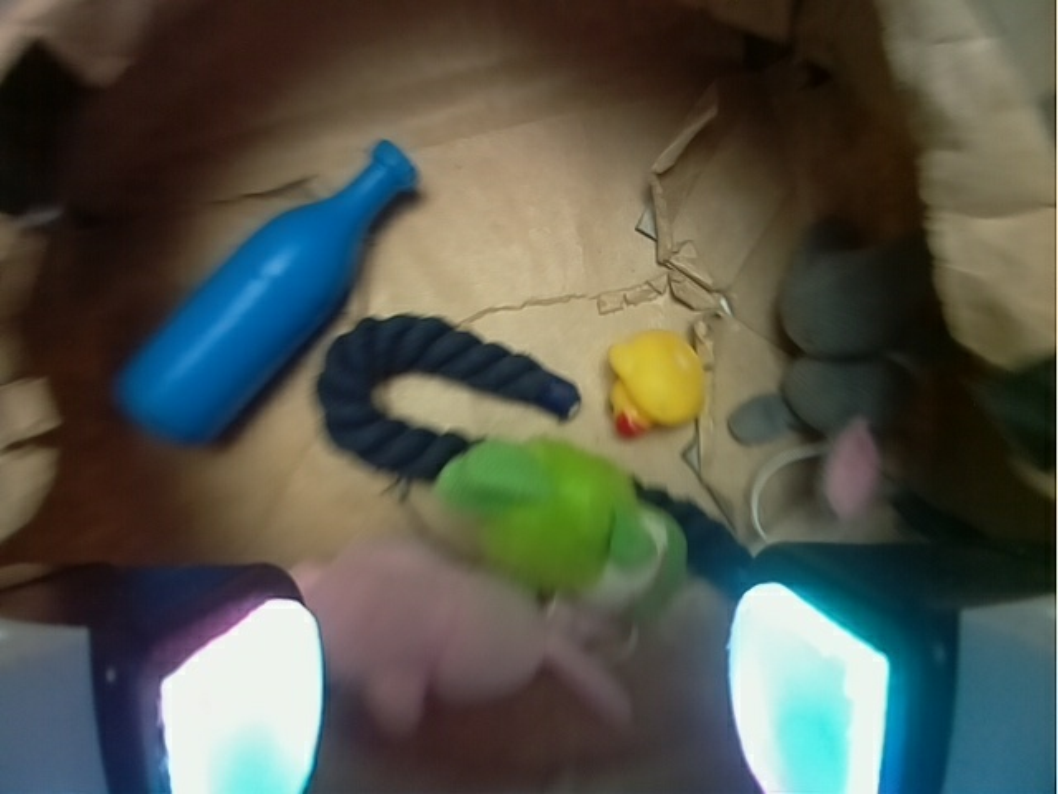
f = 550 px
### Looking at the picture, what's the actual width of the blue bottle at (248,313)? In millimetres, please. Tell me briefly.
In reality, the blue bottle at (248,313) is 34 mm wide.

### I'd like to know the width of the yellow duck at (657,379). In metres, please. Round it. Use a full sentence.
From the image, the width of the yellow duck at (657,379) is estimated at 0.03 m.

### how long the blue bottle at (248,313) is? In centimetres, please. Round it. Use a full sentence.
The object referred to as the blue bottle at (248,313) is roughly 12 cm long.

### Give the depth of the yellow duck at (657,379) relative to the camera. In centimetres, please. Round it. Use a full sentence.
The distance from the camera to the yellow duck at (657,379) is 17 cm.

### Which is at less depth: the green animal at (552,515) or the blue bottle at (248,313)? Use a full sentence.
Between the green animal at (552,515) and the blue bottle at (248,313), the one more in the foreground is the green animal.

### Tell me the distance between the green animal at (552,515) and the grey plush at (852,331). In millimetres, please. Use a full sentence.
distance from the green animal at (552,515) to the grey plush at (852,331) is roughly 102 mm

